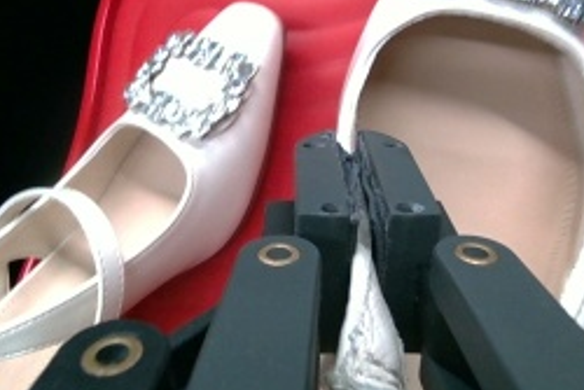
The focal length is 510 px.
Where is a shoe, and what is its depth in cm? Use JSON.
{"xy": [143, 211], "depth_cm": 22.9}
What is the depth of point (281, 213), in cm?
9.4
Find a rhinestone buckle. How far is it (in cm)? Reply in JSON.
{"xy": [190, 82], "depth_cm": 20.3}
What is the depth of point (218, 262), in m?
0.22
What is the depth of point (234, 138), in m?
0.20
